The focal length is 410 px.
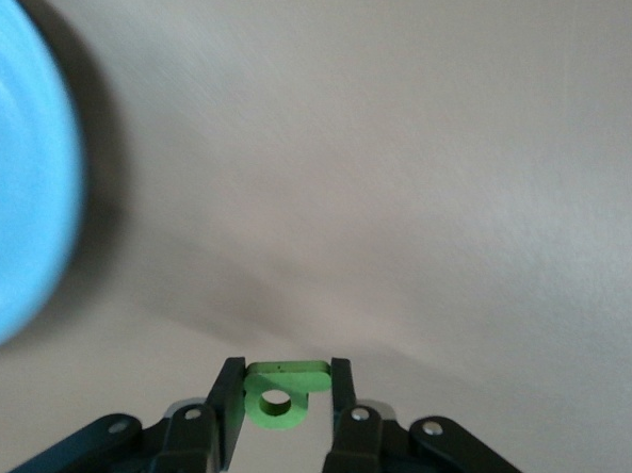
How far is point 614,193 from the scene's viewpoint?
0.188 meters

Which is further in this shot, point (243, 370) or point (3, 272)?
point (3, 272)

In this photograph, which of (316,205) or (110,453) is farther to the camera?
(316,205)

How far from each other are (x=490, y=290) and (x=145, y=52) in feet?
0.639

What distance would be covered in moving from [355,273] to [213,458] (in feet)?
0.369

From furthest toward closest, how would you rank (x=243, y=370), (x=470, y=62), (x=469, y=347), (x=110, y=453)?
(x=469, y=347), (x=470, y=62), (x=243, y=370), (x=110, y=453)

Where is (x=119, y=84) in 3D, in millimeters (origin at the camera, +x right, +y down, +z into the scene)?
(-90, -70, 188)

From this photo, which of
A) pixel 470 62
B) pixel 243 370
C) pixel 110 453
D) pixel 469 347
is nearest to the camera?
pixel 110 453

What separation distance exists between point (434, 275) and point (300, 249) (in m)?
0.066

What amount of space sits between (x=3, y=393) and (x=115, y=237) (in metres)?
0.112

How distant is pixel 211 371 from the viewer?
0.211 meters

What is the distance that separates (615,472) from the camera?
21.3 cm

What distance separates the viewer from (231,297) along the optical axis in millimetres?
204

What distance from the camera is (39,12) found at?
0.603 feet

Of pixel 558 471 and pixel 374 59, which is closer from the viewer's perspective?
pixel 374 59

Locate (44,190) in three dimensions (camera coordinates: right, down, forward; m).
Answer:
(-0.126, -0.021, 0.189)

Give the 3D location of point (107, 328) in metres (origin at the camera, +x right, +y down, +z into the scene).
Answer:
(-0.107, 0.047, 0.209)

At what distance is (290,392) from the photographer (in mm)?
152

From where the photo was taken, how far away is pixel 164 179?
19.5 cm

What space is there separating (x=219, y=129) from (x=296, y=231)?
0.059 metres

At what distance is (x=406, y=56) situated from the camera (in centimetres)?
18.2

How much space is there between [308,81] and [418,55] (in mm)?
49

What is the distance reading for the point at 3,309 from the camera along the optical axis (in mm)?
192
